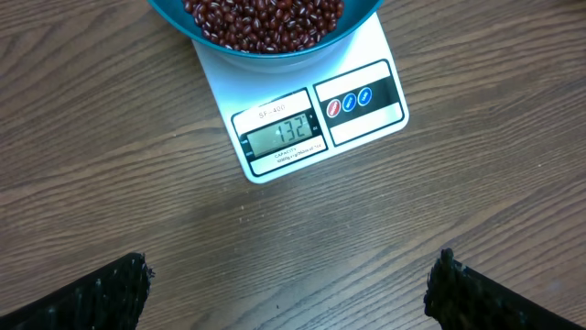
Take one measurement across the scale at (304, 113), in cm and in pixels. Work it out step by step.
Physical span ≈ 15.1 cm
Edges: (222, 115), (389, 50)
Span in the image = √((389 - 222)² + (115 - 50)²) = 179 px
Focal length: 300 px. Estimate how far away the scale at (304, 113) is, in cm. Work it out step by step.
Distance from the camera = focal length × physical span / span in the image = 300 × 15.1 / 179 = 25.3 cm
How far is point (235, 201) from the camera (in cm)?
26.8
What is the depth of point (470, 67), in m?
0.279
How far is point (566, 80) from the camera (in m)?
0.285
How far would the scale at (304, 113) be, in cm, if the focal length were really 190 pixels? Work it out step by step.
Distance from the camera = focal length × physical span / span in the image = 190 × 15.1 / 179 = 16.0 cm
